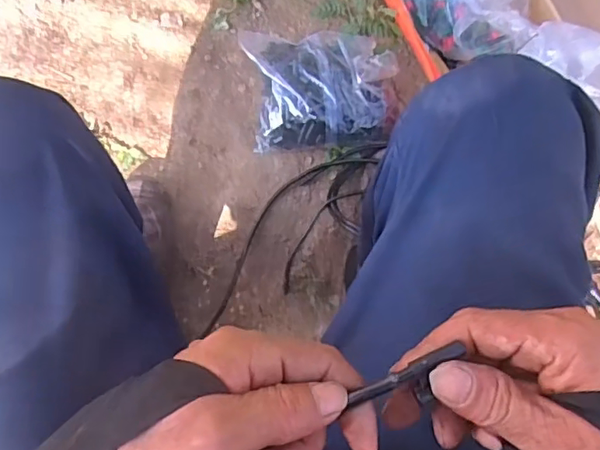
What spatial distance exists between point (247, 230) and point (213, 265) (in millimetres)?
69

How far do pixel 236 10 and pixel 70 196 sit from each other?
61.1cm

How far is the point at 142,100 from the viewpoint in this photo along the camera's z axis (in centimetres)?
79.6

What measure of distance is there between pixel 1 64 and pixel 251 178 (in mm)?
384

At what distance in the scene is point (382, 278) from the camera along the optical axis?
0.358 metres

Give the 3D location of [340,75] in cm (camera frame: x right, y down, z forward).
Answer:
(5.4, -20.3, 76.5)

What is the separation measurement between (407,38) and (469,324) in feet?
2.135

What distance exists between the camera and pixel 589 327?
0.230 m

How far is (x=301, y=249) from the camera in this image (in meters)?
0.800

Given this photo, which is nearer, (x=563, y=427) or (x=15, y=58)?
(x=563, y=427)

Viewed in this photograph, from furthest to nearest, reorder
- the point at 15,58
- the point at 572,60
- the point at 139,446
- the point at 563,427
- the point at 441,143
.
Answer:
1. the point at 15,58
2. the point at 572,60
3. the point at 441,143
4. the point at 563,427
5. the point at 139,446

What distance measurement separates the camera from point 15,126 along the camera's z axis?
0.993 ft

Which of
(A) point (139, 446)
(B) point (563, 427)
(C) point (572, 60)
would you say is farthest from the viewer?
(C) point (572, 60)

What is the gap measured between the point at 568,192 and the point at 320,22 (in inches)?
24.15

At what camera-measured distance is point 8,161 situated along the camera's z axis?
0.979ft

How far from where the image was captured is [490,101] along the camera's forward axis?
1.031 feet

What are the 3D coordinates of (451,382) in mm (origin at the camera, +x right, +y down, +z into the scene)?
(62, 64, 229)

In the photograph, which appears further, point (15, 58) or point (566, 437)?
point (15, 58)

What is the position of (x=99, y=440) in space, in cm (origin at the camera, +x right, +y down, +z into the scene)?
(-7.2, 7.7, 20.2)

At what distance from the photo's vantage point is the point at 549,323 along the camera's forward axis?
23.2 cm

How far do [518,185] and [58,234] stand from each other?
254 millimetres

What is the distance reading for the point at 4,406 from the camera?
0.964 ft

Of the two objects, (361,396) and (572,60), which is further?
(572,60)
